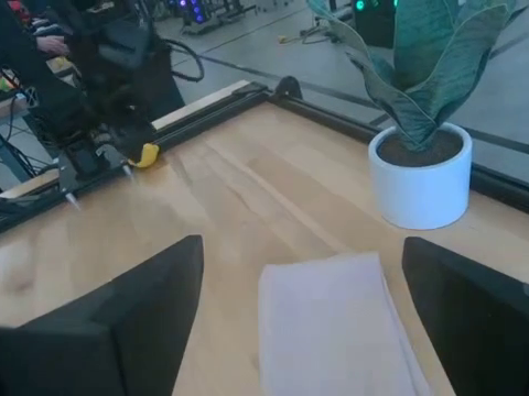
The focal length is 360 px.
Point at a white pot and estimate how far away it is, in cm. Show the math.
Position in the image: (421, 193)
Edges: (373, 180), (470, 174)
Apparent size = √((470 − 373)² + (180 − 174)²) = 97 px
True size ≈ 8.8 cm
Depth = focal length × true size / apparent size = 360 × 8.8 / 97 = 32.7 cm
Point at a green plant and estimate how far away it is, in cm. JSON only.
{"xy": [421, 87], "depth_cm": 26.6}
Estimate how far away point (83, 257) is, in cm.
47.8
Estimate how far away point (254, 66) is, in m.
3.512
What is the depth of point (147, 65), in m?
0.422
